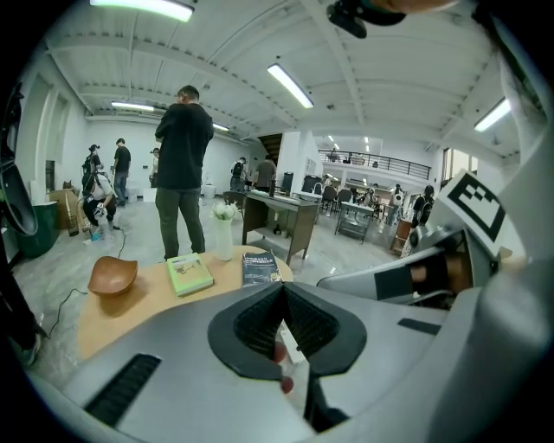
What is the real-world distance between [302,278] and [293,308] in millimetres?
1350

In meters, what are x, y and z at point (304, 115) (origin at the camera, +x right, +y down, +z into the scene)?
(0.637, -2.778, 2.903)

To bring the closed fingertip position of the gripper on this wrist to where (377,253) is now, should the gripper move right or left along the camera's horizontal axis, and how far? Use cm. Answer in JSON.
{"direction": "right", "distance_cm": 188.5}

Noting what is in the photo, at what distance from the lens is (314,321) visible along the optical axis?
68mm

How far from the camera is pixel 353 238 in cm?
284.0

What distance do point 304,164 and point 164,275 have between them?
12.159ft

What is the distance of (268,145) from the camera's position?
4626 millimetres

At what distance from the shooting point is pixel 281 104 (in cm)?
252.1

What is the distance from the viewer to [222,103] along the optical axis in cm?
258.1

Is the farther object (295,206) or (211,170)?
(211,170)

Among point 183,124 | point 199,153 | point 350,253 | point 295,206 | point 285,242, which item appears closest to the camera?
point 183,124

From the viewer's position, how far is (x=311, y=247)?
2.052 metres

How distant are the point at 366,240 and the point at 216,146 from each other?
573.7cm

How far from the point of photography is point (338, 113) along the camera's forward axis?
242.0cm

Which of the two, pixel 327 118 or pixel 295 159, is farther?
pixel 295 159

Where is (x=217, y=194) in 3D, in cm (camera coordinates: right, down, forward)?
(-254.4, -103.5, 495.9)

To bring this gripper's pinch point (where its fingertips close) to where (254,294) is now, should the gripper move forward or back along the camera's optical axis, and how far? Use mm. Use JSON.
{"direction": "back", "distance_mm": 26}

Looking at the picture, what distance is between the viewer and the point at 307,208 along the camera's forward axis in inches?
50.76

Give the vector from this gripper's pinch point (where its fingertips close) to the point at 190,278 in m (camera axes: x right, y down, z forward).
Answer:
(-0.383, 0.191, 0.342)

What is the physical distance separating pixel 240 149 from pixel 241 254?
5453 millimetres

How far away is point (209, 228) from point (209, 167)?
345.1 centimetres

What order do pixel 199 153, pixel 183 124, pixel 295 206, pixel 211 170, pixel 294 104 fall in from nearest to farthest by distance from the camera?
pixel 183 124, pixel 199 153, pixel 295 206, pixel 294 104, pixel 211 170

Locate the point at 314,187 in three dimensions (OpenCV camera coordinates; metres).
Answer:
(0.939, -0.885, 3.447)

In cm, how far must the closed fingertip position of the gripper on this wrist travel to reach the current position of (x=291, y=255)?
126.1

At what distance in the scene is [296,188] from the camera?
358.4 centimetres

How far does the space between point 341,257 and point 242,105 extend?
13.643 ft

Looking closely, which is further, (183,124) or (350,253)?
(350,253)
